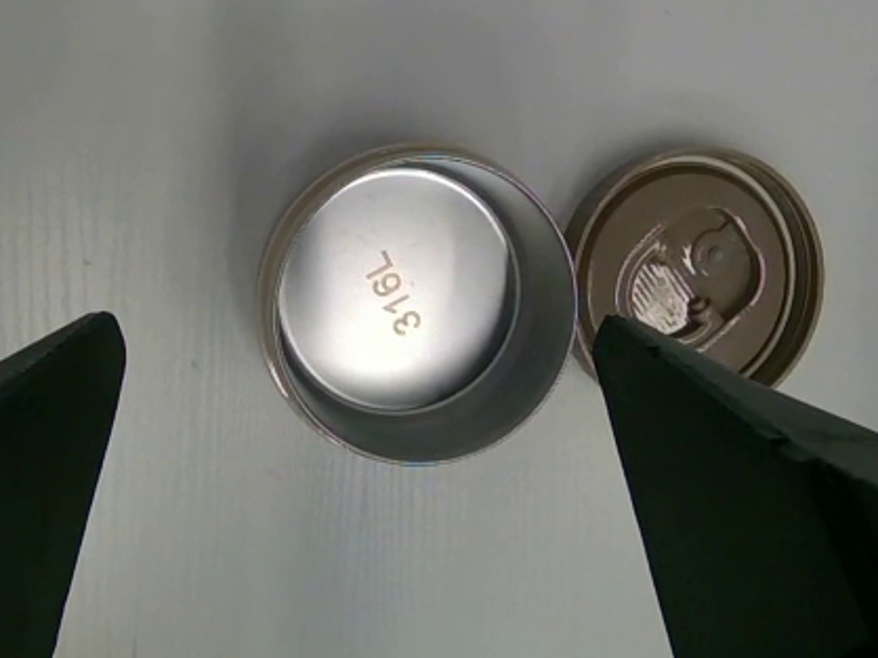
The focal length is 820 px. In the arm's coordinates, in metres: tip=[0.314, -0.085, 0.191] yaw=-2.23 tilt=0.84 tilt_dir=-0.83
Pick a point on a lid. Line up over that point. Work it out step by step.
Lid: at (696, 244)
Going straight down, the gripper lands at: (285, 261)
Error right in the image ≈ 0.175 m
Error up in the image ≈ 0.006 m
Image right, in the arm's axes = (cos(yaw), sin(yaw)) = (cos(-2.23), sin(-2.23)) = (-0.612, -0.790)
Image up, in the arm's axes = (-sin(yaw), cos(yaw)) = (0.790, -0.612)
Move = error right × image right + error up × image up = 0.175 × (-0.612, -0.790) + 0.006 × (0.790, -0.612) = (-0.102, -0.142) m
Goal = tip + move = (0.314, -0.085) + (-0.102, -0.142) = (0.212, -0.227) m
Distance to move = √((-0.102)² + (-0.142)²) = 0.175 m
Lined up before moving (within 0.02 m)? 0.175 ≥ 0.02, so no
